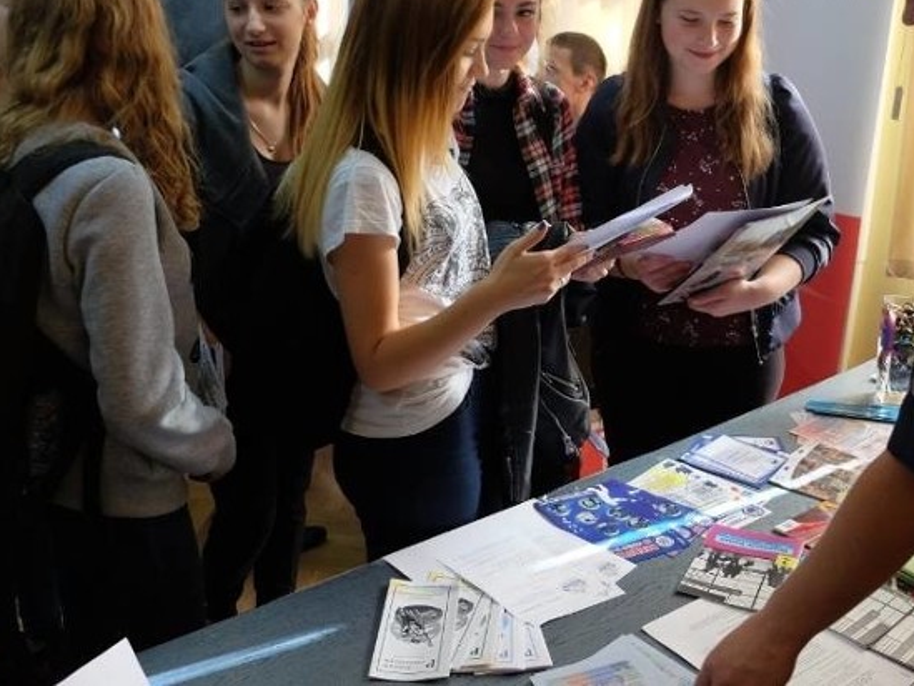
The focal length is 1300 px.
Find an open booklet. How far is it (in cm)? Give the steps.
Position in the image: (735, 245)
Edge pixels: (658, 302), (828, 200)
Apparent size = sqrt((828 - 658)**2 + (302 - 200)**2) = 198 px
Actual size ~ 30.0 cm
Distance = focal length * actual size / apparent size = 1300 * 30.0 / 198 = 197.0 cm
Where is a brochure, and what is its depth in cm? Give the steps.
Position in the image: (715, 230)
Edge pixels: (653, 252), (824, 198)
Apparent size = sqrt((824 - 653)**2 + (252 - 198)**2) = 179 px
Actual size ~ 27.0 cm
Distance = focal length * actual size / apparent size = 1300 * 27.0 / 179 = 196.1 cm
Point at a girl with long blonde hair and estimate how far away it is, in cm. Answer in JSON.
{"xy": [110, 280], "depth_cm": 156.1}
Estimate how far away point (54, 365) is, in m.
1.623
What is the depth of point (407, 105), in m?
1.723
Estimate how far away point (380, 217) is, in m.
1.658
